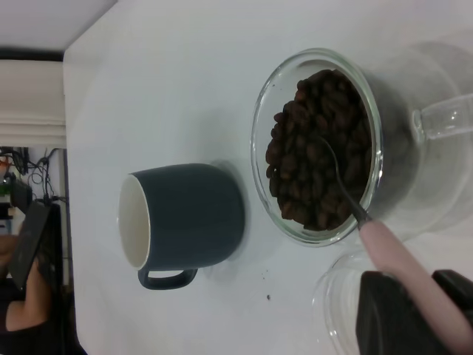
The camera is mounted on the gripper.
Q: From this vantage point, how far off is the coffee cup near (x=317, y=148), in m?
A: 0.21 m.
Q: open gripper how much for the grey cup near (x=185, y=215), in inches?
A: 4 in.
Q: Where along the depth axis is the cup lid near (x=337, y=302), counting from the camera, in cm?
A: 30 cm.
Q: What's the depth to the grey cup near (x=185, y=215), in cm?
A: 35 cm.
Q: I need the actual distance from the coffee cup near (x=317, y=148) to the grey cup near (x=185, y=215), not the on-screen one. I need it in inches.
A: 7 in.
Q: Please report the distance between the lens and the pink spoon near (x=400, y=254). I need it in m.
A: 0.12 m.
